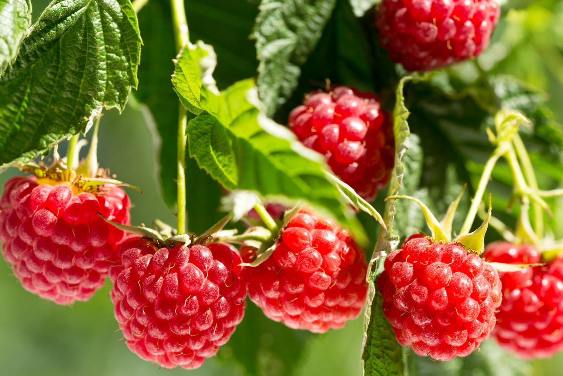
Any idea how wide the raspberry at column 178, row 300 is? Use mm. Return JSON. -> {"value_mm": 19}
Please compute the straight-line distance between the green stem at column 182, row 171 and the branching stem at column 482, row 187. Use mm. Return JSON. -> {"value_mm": 48}
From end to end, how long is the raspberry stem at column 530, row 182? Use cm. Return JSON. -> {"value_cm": 2.0}
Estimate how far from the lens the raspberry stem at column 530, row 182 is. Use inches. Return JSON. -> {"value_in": 6.1}
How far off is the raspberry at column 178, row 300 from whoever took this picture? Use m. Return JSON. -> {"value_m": 0.119}
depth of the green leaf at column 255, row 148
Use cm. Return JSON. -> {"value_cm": 10.6}
